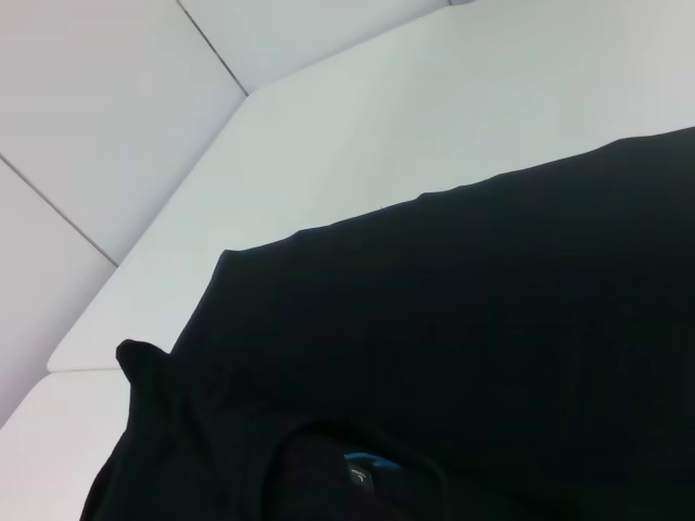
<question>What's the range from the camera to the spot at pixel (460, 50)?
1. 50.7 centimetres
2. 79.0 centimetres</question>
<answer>2.</answer>
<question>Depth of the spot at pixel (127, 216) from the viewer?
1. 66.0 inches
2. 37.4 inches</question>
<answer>2.</answer>
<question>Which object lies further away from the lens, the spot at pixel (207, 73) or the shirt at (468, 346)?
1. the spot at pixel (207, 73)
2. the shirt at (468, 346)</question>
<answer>1.</answer>
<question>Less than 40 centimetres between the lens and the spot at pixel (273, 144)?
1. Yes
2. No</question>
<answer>2.</answer>
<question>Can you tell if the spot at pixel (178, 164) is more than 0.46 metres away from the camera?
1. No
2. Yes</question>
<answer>2.</answer>
